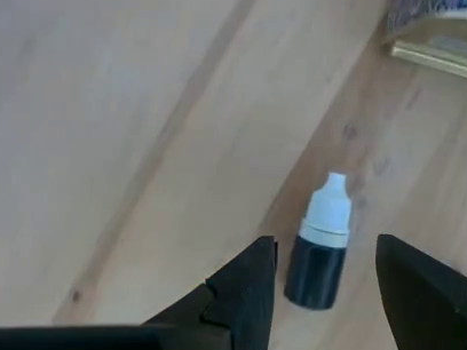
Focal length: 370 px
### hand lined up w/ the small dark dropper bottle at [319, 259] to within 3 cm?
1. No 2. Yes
2

